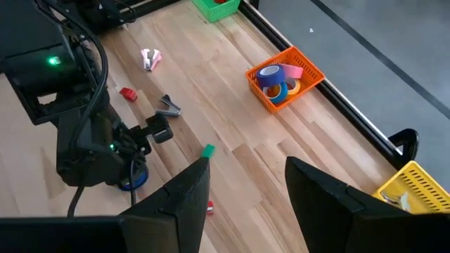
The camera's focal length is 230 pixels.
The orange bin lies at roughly 22.2 in from the camera.
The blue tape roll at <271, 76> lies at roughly 19.1 in from the camera.
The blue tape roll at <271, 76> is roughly 2.2 in across.
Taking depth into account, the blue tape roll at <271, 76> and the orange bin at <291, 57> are 4.7 in apart.
